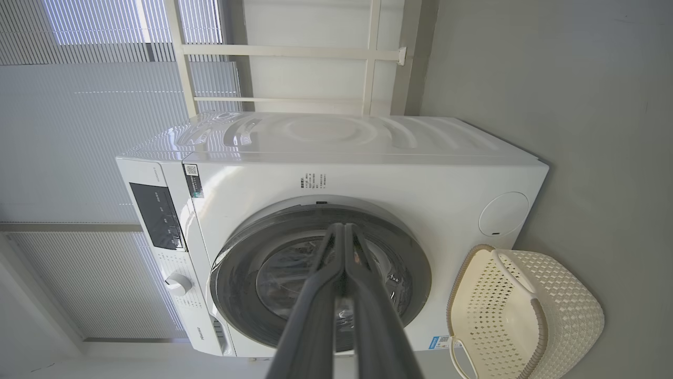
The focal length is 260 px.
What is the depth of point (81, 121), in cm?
120.1
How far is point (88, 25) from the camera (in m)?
1.041
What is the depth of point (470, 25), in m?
0.778
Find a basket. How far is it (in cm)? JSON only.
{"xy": [573, 310], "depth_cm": 35.3}
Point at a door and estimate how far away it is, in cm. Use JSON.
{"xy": [405, 257], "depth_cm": 48.7}
